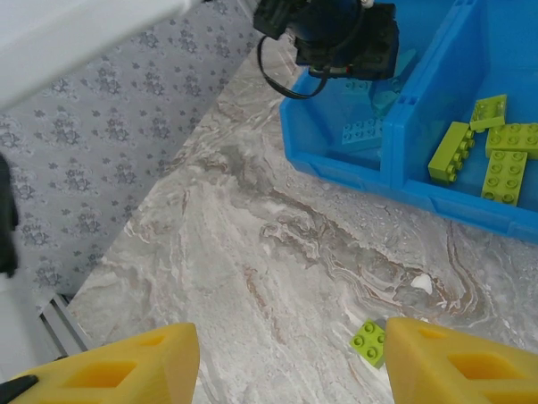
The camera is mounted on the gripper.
Question: Going from the long lime green brick at pixel (449,158) to the small square lime green brick at pixel (368,341), what are the camera-frame left/right, up/down and forward/back distances? Report lengths in inches.
Answer: left: 3.7, down: 7.0, back: 1.4

Question: left or right: which way should the long lime green lego at pixel (506,167) move to be centred horizontally in the shot?
Answer: left

Question: Say the robot moves its gripper 4.4 inches forward in the direction it's pointing. Would the fingertips end up past where they'd be level with the long lime green lego at pixel (506,167)? (Y/N)
Answer: N.

